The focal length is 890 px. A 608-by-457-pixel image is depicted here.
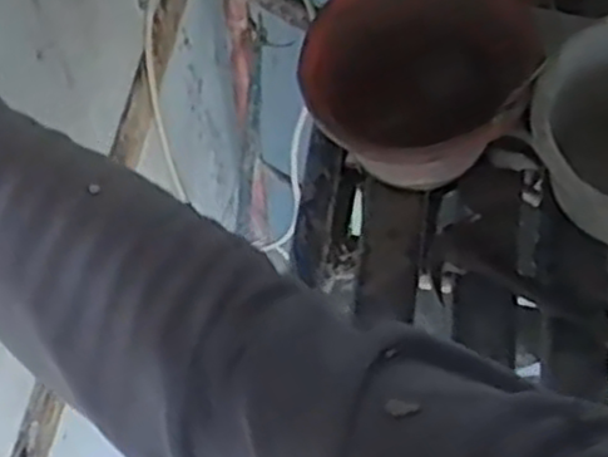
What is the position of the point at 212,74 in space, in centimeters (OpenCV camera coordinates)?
(-15.8, -26.5, 151.7)

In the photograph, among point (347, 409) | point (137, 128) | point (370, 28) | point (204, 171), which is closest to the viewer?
point (347, 409)

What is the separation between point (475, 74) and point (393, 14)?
0.139 meters

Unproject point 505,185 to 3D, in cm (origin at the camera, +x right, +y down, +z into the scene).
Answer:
(23.1, -5.0, 101.5)

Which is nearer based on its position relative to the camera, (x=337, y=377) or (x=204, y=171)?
(x=337, y=377)

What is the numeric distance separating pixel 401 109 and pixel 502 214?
0.168 m

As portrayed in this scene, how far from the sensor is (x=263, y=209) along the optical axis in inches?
69.85

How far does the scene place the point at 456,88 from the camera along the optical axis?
39.07 inches

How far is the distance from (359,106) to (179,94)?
55.5 centimetres

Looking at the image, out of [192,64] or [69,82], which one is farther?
[192,64]

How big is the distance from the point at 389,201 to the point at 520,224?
0.534 feet

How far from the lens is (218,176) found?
1.699 m

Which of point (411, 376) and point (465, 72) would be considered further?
point (465, 72)

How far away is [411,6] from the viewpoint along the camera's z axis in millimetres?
919

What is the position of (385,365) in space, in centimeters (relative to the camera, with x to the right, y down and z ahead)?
(2.8, 4.8, 31.0)

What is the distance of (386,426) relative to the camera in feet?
0.921

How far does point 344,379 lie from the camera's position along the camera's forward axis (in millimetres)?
293

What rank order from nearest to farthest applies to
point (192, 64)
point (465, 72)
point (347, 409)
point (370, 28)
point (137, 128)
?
point (347, 409) < point (370, 28) < point (465, 72) < point (137, 128) < point (192, 64)

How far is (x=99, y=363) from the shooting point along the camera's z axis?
34.5cm

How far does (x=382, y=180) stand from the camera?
39.47 inches

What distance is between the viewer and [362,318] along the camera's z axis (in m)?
0.957

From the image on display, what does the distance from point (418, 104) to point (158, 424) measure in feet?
2.268

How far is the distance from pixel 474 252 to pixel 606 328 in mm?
156
